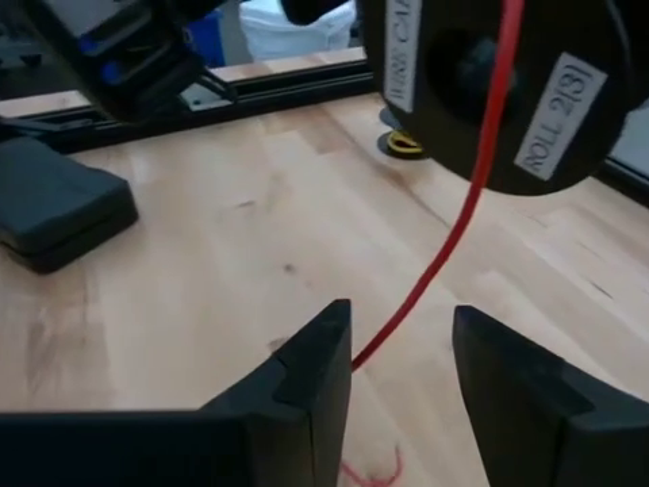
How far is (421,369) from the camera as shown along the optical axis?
0.26 metres

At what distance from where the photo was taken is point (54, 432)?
37 millimetres

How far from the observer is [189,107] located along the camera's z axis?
0.51m

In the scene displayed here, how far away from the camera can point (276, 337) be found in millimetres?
288

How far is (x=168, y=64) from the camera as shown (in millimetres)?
129

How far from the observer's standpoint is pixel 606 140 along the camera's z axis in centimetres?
9.9

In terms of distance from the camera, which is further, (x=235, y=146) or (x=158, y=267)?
(x=235, y=146)

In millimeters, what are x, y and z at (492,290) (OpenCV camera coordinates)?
(123, 34, 309)

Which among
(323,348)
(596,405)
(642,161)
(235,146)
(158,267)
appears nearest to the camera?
(596,405)

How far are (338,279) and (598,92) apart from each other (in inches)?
9.60

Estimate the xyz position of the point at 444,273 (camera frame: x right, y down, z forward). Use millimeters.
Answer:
(91, 23, 324)

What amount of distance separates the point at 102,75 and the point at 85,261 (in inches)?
10.74

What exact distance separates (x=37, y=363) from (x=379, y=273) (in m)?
0.23

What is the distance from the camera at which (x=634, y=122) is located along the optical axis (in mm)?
2166

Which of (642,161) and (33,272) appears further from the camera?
(642,161)

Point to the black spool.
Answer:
(523, 81)

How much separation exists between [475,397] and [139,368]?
9.43 inches

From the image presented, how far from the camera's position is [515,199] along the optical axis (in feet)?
1.29
